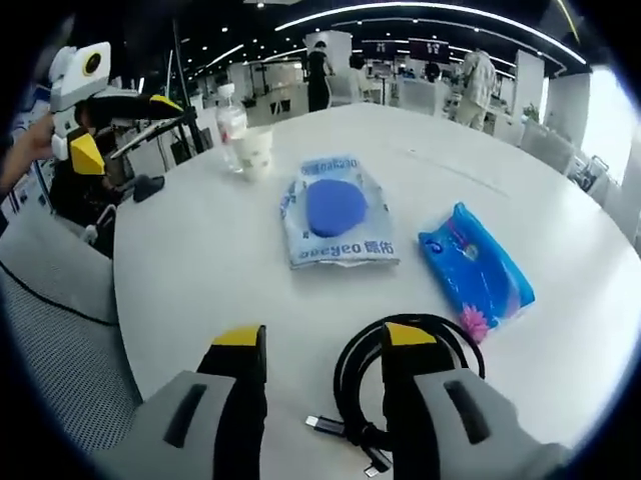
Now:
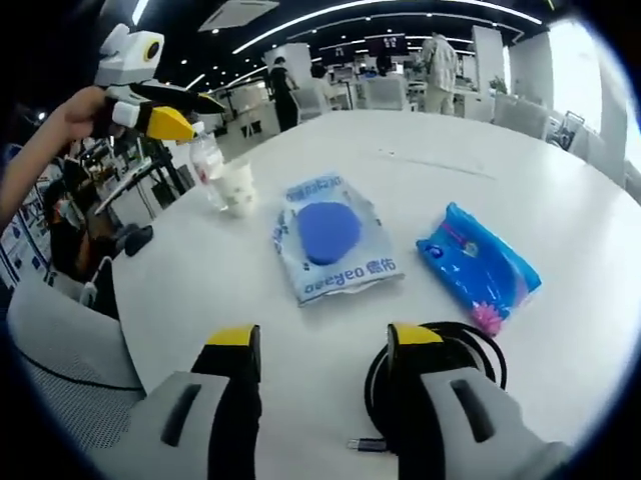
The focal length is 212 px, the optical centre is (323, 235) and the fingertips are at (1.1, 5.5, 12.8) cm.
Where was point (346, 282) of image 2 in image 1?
[341, 255]
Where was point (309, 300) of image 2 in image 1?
[302, 264]
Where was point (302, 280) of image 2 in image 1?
[299, 246]
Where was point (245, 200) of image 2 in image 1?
[261, 165]
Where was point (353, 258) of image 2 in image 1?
[353, 235]
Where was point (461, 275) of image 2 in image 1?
[456, 275]
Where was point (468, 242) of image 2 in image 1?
[469, 244]
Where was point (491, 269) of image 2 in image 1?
[487, 276]
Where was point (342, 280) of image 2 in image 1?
[337, 252]
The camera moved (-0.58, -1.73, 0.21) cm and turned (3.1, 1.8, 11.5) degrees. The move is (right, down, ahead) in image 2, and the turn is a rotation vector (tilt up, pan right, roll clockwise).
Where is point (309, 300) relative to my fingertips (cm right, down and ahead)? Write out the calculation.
In image 1: (302, 264)
Lens distortion: too large to triangulate
Estimated depth ≈ 17.7 cm
Right of the camera ≈ -1.2 cm
Down from the camera ≈ 5.6 cm
Offset = (right, down, depth) - fingertips = (-1.2, 5.6, 17.7) - (1.1, 5.5, 12.8) = (-2.3, 0.1, 4.9) cm
Between the fingers? no
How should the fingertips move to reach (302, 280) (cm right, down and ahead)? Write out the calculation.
In image 1: (299, 246)
Lens distortion: small
With the camera's turn undone = (299, 246) rotated by (-3.1, -1.8, -11.5) degrees = (296, 263)
Shift in y = 263 - 280 = -17 px
Pixels from centre = 263 - 235 = 28 px
Depth = (focal length × move down - pixels from centre × move ahead) / shift = (212 × (-1.73) - 28 × 0.21) / (-17) = (-366.76 - 5.88) / (-17) = -372.64 / (-17) = 21.9 cm
Right of the camera = (x - centre x) × depth / focal length = (302 - 323) × 21.9 / 212 = -2.2 cm
Down from the camera = (y - centre y) × depth / focal length = (280 - 235) × 21.9 / 212 = 4.6 cm
Offset = (right, down, depth) - fingertips = (-2.2, 4.6, 21.9) - (1.1, 5.5, 12.8) = (-3.3, -0.9, 9.1) cm
Between the fingers? no
